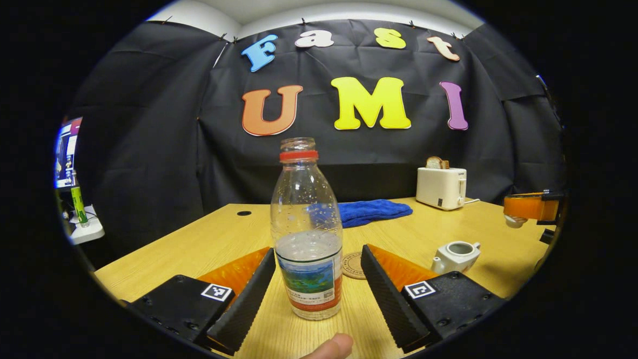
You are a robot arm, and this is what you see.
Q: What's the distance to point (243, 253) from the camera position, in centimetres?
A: 27.0 cm.
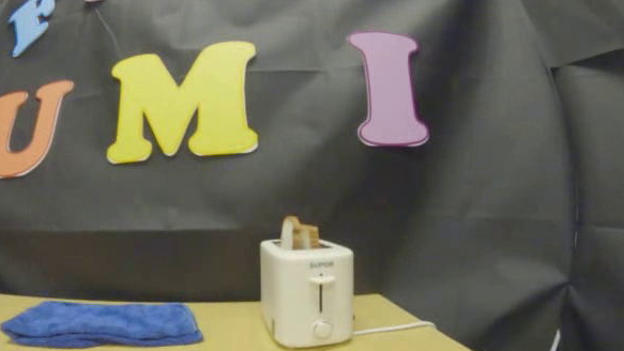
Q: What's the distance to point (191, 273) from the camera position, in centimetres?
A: 67.4 cm.
